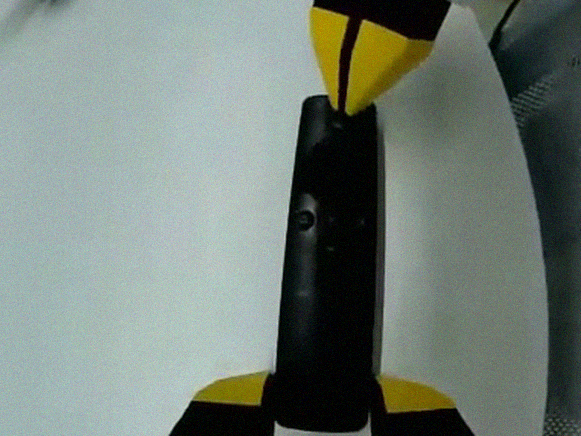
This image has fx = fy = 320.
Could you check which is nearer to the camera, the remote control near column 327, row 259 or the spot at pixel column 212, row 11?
remote control near column 327, row 259

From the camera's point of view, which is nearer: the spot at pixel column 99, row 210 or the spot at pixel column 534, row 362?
spot at pixel column 534, row 362

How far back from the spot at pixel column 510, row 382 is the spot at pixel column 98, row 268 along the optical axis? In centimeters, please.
3.7

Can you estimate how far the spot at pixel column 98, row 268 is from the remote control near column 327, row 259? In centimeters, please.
12.3

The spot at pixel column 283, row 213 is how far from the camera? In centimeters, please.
15.0

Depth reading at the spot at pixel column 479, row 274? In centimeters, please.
13.2

